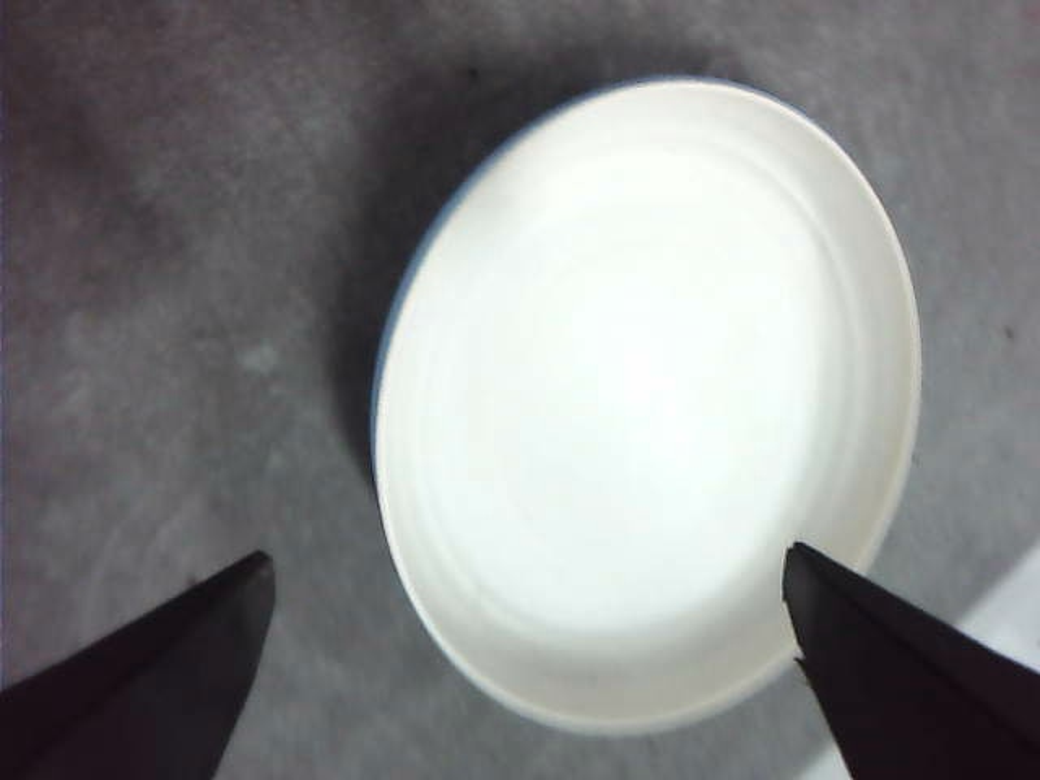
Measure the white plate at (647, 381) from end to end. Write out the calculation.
Physical span ≈ 20.9 cm
Edges: (646, 82), (646, 728)
Span in pixels = 728 − 82 = 646 px
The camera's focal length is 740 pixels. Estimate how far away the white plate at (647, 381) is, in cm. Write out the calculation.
Distance = focal length × physical span / span in pixels = 740 × 20.9 / 646 = 23.9 cm
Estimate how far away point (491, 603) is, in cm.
24.3
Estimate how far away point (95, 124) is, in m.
0.183
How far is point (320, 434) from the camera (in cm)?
22.2
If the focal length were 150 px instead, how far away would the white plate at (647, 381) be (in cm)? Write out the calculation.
Distance = focal length × physical span / span in pixels = 150 × 20.9 / 646 = 4.9 cm
